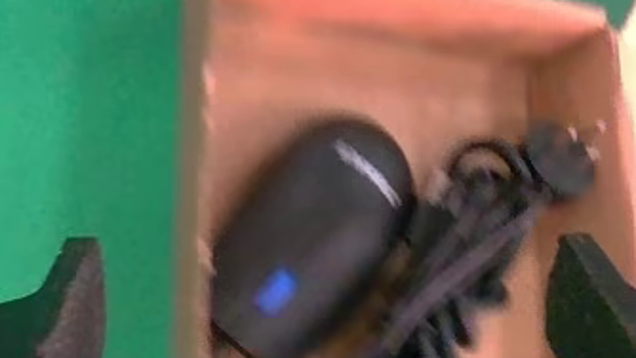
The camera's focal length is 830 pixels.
### distance camera the black mouse seen at 311,240
Not visible? Then just say 'none'.
0.303 m

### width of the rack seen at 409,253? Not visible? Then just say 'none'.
none

